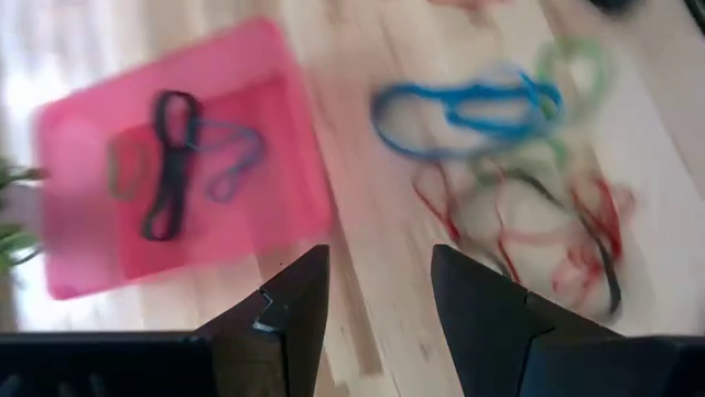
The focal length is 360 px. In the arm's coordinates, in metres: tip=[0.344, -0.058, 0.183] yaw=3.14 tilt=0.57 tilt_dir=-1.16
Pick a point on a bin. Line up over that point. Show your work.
Bin: at (76, 254)
Where the gripper would land: (427, 263)
Offset right in the image ≈ -0.319 m
Offset up in the image ≈ 0.010 m
Image right, in the arm's axes = (cos(yaw), sin(yaw)) = (cos(3.14), sin(3.14)) = (-1.000, 0.002)
Image up, in the arm's axes = (-sin(yaw), cos(yaw)) = (-0.002, -1.000)
Move = offset right · image right + offset up · image up = -0.319 · (-1.000, 0.002) + 0.010 · (-0.002, -1.000) = (0.319, -0.011) m
New position = tip + move = (0.344, -0.058) + (0.319, -0.011) = (0.663, -0.069) m
Distance to move = √(0.319² + (-0.011)²) = 0.319 m
Lined up to begin with (within 0.02 m)? 0.319 ≥ 0.02, so no
